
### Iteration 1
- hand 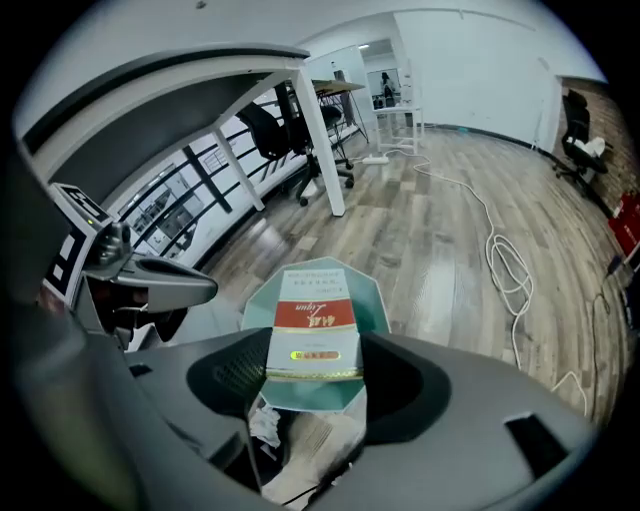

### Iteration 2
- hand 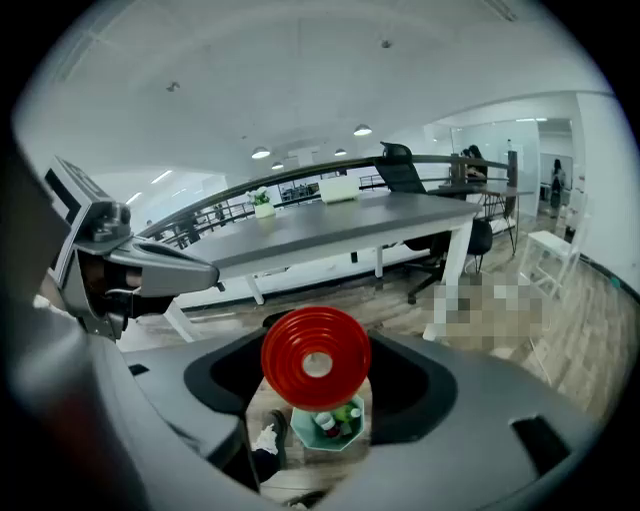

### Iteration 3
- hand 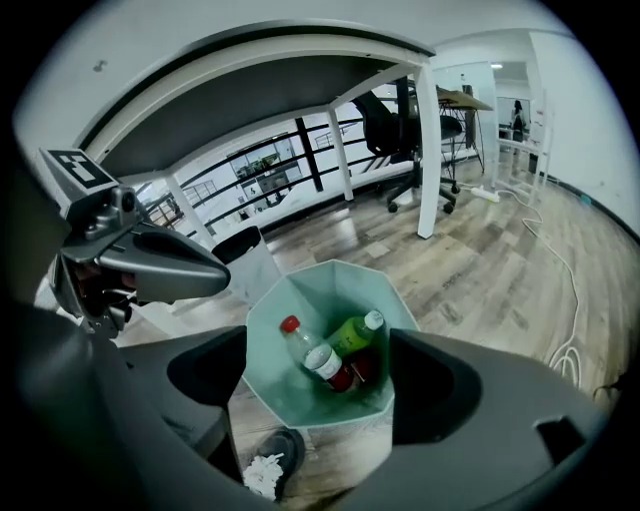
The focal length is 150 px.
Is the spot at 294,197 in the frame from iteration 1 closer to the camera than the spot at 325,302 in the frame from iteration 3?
no

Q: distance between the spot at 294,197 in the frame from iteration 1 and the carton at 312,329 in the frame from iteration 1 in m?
about 1.156 m

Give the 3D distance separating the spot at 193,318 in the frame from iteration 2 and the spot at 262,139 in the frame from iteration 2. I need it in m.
about 4.686 m

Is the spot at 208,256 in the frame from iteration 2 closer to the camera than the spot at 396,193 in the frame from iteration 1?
yes

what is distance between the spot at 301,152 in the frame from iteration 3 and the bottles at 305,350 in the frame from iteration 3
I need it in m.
about 1.208 m

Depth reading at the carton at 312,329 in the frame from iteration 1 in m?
about 0.086 m

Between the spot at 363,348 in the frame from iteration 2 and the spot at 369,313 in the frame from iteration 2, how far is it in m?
about 1.016 m

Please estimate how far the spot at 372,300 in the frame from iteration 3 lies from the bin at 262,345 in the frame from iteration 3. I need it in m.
about 0.196 m

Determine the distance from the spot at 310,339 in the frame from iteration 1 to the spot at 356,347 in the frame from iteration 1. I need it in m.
about 0.028 m

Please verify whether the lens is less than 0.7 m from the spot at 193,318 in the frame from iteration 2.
no

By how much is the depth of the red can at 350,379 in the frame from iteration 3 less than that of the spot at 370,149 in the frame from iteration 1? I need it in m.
1.178 m

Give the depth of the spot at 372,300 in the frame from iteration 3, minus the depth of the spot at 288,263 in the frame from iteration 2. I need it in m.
-0.113 m

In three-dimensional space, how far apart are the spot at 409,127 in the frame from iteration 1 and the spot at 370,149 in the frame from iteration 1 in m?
about 1.564 m

